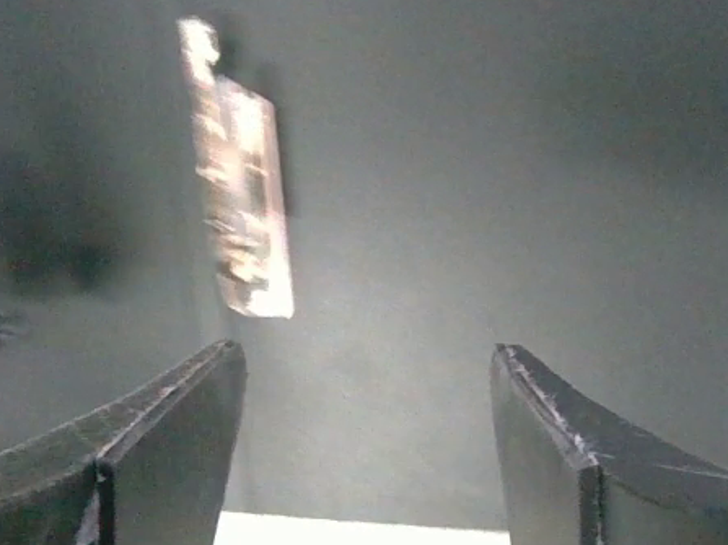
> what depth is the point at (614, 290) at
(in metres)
0.282 metres.
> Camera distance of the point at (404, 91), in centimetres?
30.0 centimetres.
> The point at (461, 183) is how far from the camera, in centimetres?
29.7 centimetres.
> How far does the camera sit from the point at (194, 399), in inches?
4.5 inches.
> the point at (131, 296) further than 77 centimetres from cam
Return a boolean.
False
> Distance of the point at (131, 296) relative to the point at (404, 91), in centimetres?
17.6 centimetres.
